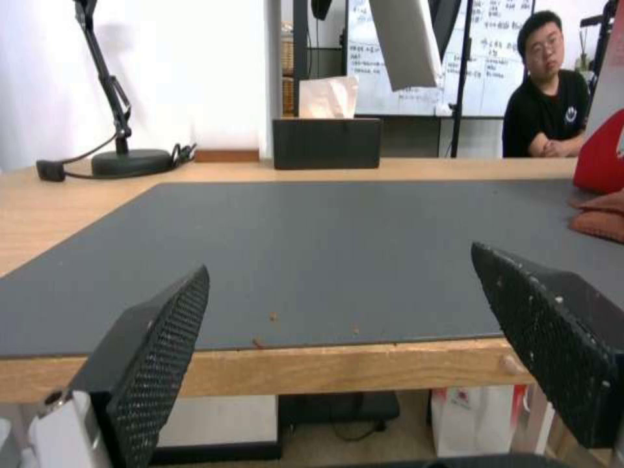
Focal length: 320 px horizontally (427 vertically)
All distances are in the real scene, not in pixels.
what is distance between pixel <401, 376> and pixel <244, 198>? 0.345m.
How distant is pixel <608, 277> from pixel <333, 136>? 0.479m.
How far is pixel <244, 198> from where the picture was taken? 0.492m.
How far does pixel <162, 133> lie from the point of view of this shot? 0.801m.
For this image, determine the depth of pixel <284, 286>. 0.272m.
